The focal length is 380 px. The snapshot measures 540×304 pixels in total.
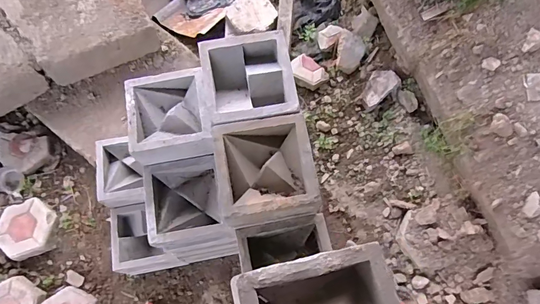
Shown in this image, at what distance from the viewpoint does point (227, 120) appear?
2.604 feet

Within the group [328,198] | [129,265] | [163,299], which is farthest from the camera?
[328,198]

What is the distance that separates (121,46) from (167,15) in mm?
364

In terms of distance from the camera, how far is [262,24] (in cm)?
150.1

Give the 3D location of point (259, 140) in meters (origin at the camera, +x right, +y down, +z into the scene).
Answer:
(-0.024, -0.025, 0.818)

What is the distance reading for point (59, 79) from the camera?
1.362 metres

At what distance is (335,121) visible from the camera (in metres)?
1.482

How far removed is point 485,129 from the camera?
3.814 ft

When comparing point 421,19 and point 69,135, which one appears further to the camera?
point 69,135

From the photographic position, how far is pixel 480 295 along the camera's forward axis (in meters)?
1.256

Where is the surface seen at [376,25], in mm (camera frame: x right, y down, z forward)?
(417, -494, 1478)

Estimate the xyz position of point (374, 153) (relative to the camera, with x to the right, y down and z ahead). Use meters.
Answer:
(0.400, 0.007, 1.441)

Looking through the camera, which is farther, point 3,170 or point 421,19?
point 3,170

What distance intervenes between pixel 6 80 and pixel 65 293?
0.760 meters

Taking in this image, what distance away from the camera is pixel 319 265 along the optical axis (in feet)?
1.581

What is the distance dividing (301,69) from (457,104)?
58.5cm

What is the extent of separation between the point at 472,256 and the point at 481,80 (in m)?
0.581

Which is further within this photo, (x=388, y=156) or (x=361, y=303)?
(x=388, y=156)

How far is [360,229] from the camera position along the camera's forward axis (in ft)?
4.527

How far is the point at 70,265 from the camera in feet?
4.373

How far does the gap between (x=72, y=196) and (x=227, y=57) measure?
93.0cm

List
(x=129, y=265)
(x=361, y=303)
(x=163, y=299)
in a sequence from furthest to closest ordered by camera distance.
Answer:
1. (x=163, y=299)
2. (x=129, y=265)
3. (x=361, y=303)

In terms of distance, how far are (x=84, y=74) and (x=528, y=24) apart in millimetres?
1498
